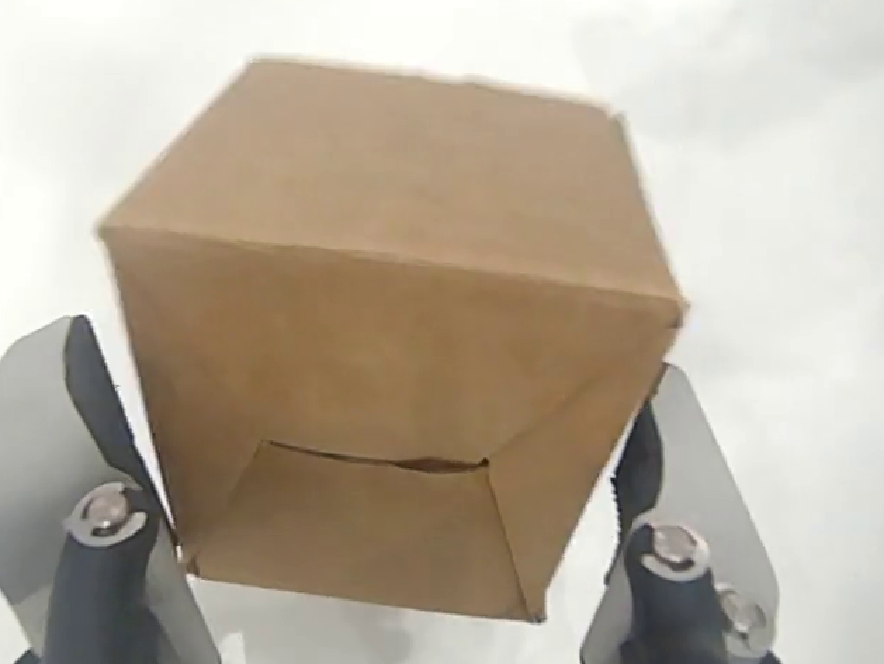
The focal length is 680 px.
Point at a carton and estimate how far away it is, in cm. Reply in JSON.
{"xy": [390, 317], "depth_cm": 8.5}
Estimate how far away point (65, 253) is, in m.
0.20
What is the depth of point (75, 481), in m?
0.09
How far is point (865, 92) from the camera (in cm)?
25.8
